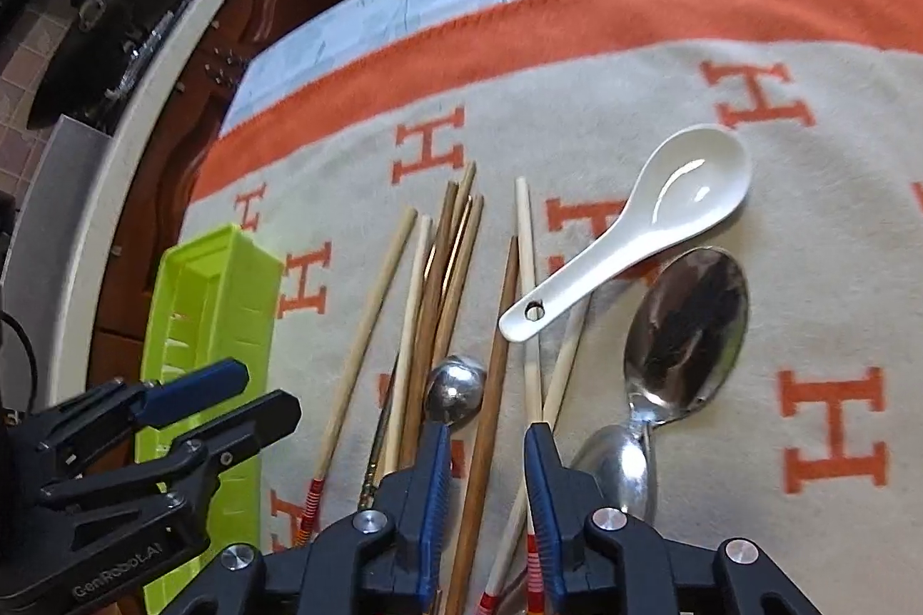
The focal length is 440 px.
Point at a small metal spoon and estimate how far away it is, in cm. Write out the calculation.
Position in the image: (456, 384)
Endpoints: (427, 386), (482, 397)
Apparent size = √((482 - 427)² + (397 - 386)²) = 56 px
Actual size ≈ 2.4 cm
Distance = focal length · actual size / apparent size = 440 · 2.4 / 56 = 18.9 cm
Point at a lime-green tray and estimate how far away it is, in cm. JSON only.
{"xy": [230, 288], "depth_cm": 22.4}
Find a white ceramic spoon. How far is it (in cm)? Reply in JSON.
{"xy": [694, 182], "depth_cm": 15.3}
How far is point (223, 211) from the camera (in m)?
0.325
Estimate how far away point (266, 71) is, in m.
0.377
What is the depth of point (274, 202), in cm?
28.7
